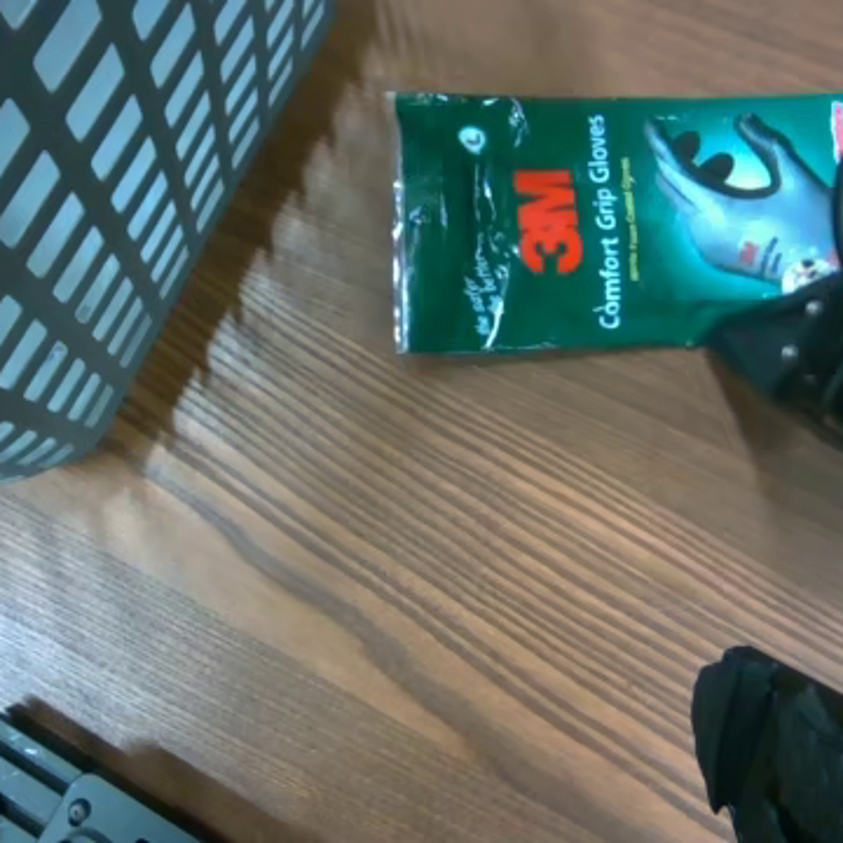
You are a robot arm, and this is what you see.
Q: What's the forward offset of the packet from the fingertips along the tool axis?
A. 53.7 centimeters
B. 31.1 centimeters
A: B. 31.1 centimeters
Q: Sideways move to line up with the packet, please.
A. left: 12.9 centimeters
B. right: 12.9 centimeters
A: B. right: 12.9 centimeters
